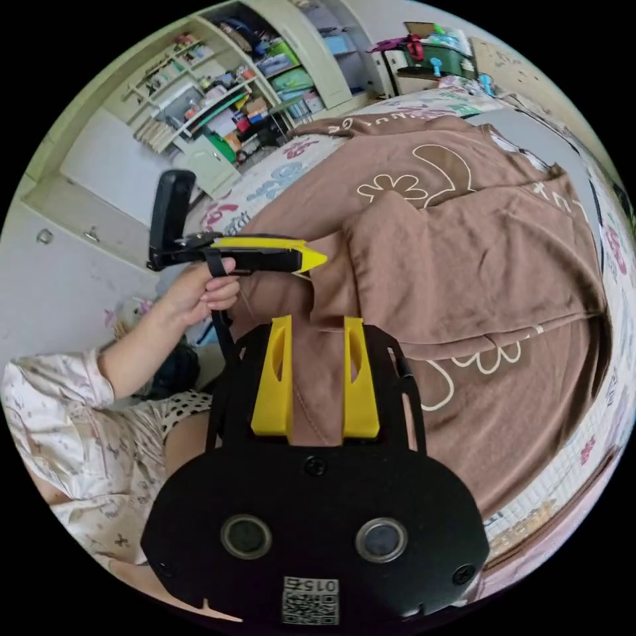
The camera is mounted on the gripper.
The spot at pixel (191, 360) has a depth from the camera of 1.227 meters.
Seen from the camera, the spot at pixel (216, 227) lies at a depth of 0.534 meters.
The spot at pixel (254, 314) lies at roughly 0.336 meters from the camera.
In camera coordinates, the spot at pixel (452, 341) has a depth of 0.197 meters.
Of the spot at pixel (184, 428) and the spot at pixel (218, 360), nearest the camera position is the spot at pixel (184, 428).
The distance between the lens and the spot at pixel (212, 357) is 1.285 meters.
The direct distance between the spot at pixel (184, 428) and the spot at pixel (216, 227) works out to 0.601 meters.
